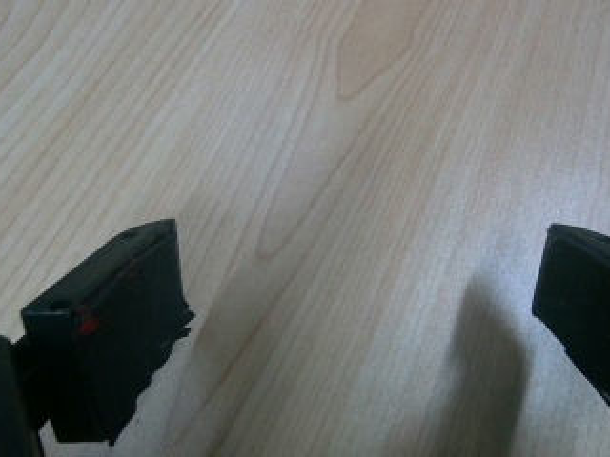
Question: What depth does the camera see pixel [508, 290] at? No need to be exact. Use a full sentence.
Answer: In camera coordinates, pixel [508, 290] has a depth of 11 cm.

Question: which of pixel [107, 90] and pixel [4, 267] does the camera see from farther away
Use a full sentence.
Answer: Of pixel [107, 90] and pixel [4, 267], the camera is farther from pixel [107, 90].

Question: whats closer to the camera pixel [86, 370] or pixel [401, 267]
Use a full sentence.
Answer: Out of pixel [86, 370] and pixel [401, 267], closest to the camera is pixel [86, 370].

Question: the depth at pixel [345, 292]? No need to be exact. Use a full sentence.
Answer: The range from the camera to pixel [345, 292] is 11 cm.

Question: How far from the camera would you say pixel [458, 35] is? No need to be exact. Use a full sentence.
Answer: Pixel [458, 35] is at a depth of 14 cm.

